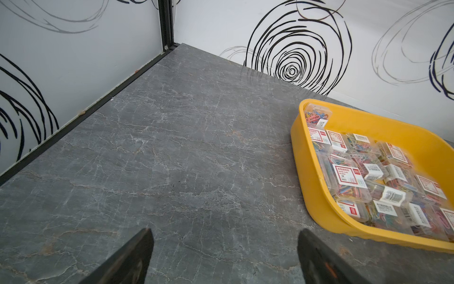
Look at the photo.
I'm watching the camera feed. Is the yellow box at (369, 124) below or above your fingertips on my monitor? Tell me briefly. The yellow box at (369, 124) appears above the fingertips in the 2D image.
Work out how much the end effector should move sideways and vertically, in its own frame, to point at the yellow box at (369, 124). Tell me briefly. The gripper should go 33.3 cm right and 4.1 cm down.
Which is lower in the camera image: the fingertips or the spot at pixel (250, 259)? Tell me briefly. The spot at pixel (250, 259) is lower in the camera image.
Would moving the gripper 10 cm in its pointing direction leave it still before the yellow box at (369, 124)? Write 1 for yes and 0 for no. 1
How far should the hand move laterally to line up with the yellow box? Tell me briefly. For the yellow box: 33.3 cm right.
